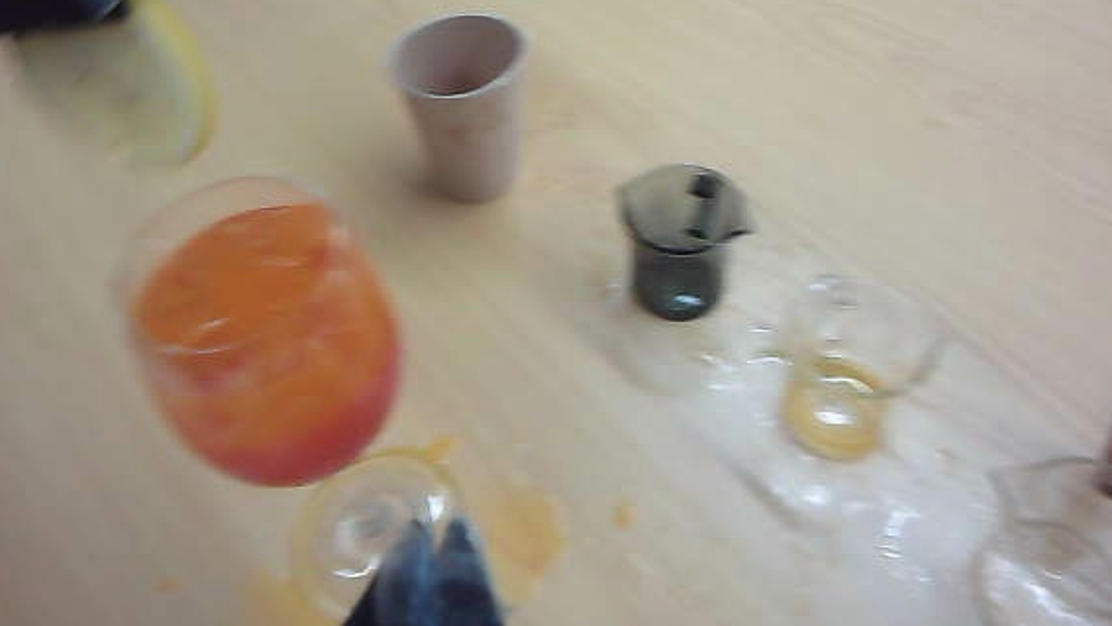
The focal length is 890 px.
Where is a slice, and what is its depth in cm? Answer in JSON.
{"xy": [128, 79], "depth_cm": 24.2}
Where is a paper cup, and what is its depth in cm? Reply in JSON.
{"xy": [459, 106], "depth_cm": 46.8}
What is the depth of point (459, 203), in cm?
53.5
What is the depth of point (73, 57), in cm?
24.3
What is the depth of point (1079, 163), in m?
0.508
